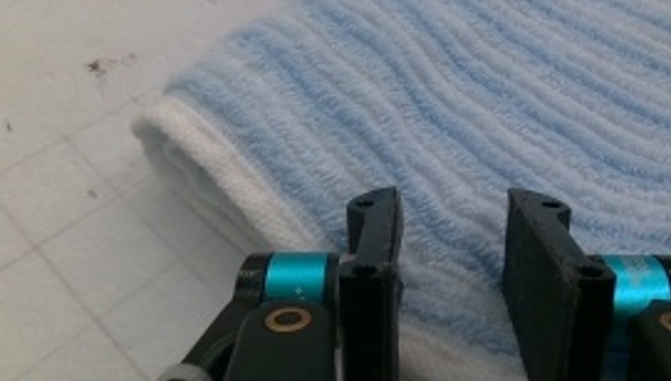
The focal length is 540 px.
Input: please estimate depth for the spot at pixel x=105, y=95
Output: about 15.2 centimetres
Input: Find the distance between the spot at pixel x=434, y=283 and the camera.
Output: about 9.7 centimetres
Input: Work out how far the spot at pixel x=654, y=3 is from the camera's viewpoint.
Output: about 16.8 centimetres
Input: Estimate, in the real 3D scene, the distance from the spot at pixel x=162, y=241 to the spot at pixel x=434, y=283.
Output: about 6.3 centimetres
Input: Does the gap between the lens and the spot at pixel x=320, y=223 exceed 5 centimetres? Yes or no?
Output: yes
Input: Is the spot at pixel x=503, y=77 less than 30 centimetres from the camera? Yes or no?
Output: yes
